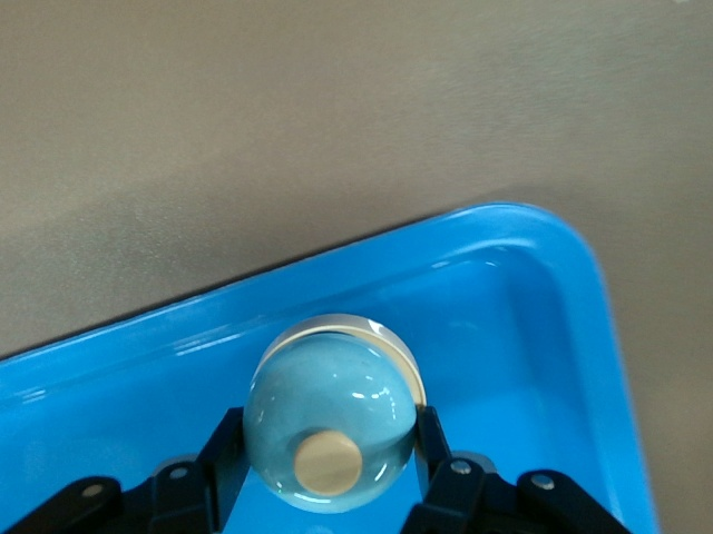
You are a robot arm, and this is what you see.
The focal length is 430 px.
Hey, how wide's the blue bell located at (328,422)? Just about 2.1 in.
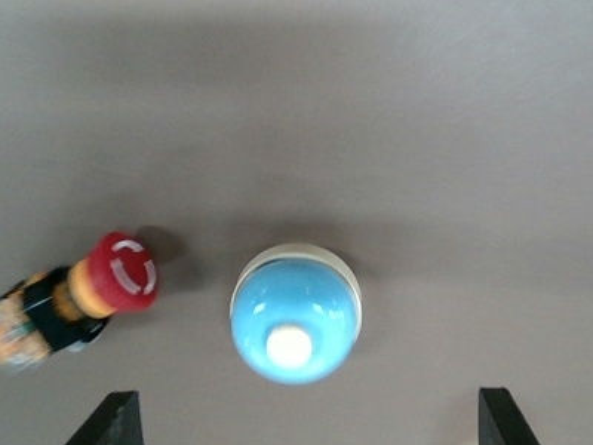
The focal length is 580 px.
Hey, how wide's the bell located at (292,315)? Just about 2.4 in.
